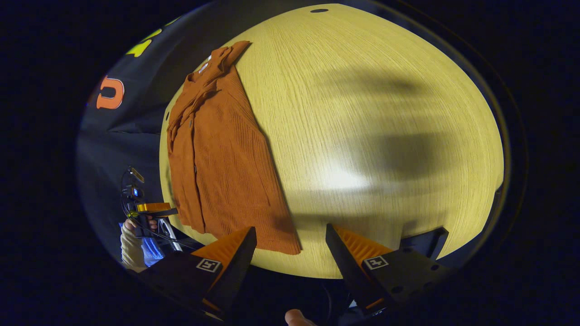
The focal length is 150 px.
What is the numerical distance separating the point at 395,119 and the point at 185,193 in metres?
0.440

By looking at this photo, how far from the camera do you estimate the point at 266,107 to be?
0.180 m

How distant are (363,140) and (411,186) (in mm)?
68

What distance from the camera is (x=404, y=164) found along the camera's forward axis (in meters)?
0.102

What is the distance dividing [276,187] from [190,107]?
326 millimetres

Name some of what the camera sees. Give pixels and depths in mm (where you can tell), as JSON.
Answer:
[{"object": "pale sleeve", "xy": [131, 244]}, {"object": "garment", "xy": [217, 154], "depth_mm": 219}, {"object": "dark block", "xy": [423, 244]}]

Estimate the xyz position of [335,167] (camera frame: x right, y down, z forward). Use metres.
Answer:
(0.044, 0.001, 0.135)

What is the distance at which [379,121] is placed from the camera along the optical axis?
114 millimetres

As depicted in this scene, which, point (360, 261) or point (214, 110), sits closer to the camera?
point (360, 261)

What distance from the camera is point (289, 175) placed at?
160 mm

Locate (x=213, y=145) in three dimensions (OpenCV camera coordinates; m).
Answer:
(-0.134, -0.042, 0.226)

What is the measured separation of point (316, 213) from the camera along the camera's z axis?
0.142 metres

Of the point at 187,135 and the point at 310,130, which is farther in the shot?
the point at 187,135

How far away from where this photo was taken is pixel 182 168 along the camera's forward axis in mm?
305

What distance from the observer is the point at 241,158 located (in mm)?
189

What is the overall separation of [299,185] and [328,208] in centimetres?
4.1

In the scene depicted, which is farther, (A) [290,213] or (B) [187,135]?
(B) [187,135]

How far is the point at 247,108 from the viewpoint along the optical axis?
0.188 metres
